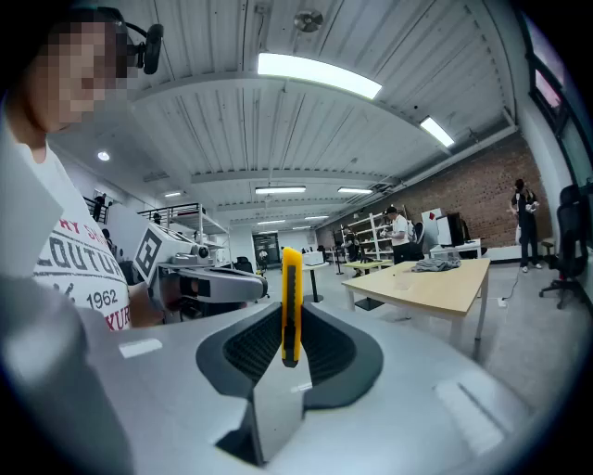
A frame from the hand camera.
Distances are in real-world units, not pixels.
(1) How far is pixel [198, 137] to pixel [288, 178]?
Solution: About 2.01 m.
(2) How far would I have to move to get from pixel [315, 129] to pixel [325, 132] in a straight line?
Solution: About 0.20 m.
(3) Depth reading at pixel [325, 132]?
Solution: About 2.04 m.
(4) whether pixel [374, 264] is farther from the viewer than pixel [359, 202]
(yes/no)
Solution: No.
